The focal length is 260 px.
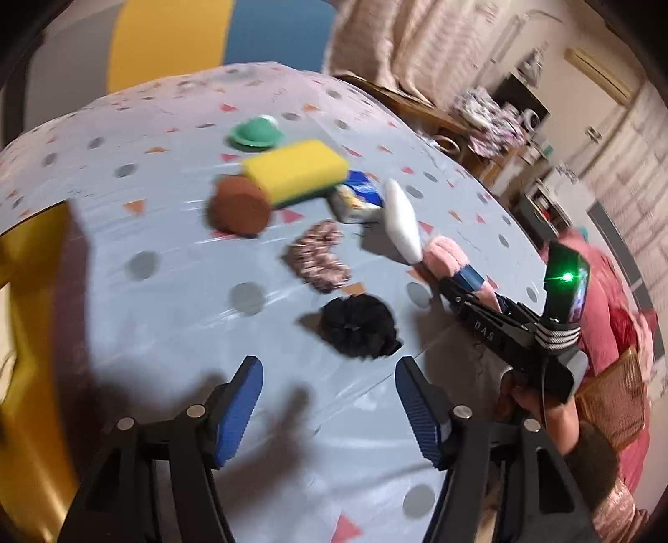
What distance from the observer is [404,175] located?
1.310ft

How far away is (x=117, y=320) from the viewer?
14.5cm

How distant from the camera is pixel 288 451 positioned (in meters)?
0.142

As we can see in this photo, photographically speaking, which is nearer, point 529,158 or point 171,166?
point 171,166

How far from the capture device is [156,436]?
60 mm

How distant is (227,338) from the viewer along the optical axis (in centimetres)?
17.2

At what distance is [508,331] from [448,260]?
4.47 inches

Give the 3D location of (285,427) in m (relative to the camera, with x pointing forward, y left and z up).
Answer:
(0.150, 0.028, -0.089)

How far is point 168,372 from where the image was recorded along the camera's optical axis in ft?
0.469

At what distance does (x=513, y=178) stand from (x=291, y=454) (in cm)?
263.6

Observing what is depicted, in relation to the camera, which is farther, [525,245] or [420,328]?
[525,245]

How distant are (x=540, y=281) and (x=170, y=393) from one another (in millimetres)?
606

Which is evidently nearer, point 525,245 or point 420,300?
point 420,300

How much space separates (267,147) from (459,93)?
5.345ft

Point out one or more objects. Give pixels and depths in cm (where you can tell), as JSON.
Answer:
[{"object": "black scrunchie", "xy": [359, 328], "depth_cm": 18.7}, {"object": "pink scrunchie", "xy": [320, 261], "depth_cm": 22.2}, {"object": "wicker basket", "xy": [618, 401]}]

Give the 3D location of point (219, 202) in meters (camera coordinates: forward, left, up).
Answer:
(0.201, 0.095, 0.078)

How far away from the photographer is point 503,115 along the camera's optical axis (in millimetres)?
1075

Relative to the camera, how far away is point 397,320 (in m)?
0.230
